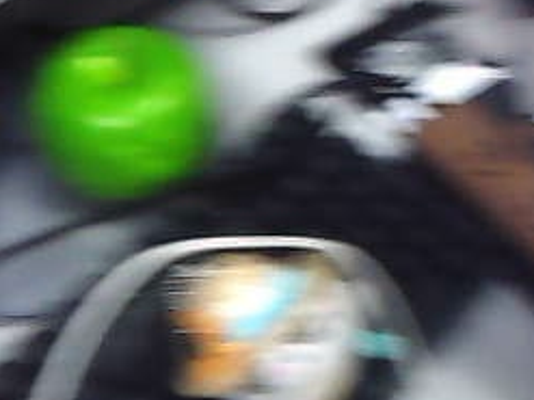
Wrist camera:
Is the breadth of the green apple smaller than 50mm? Return a boolean.
=> False
Please tell me the depth of the green apple as seen from the camera. Use a full sentence.
=> The green apple lies at roughly 433mm from the camera.
